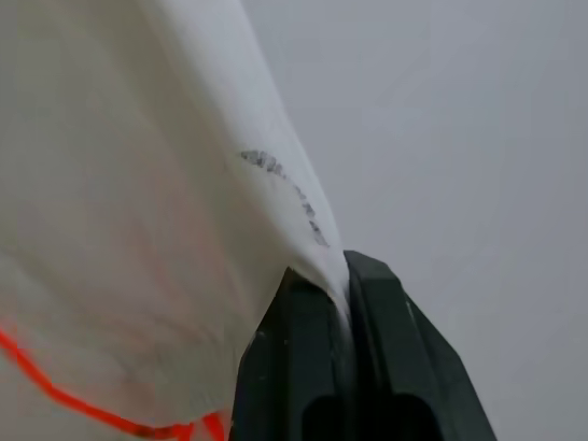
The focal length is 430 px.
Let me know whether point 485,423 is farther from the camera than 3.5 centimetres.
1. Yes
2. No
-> 1
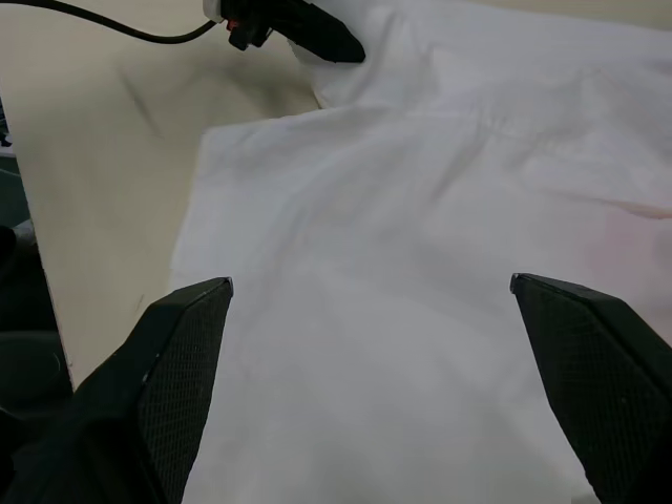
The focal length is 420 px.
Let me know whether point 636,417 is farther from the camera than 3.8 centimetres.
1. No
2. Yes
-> 2
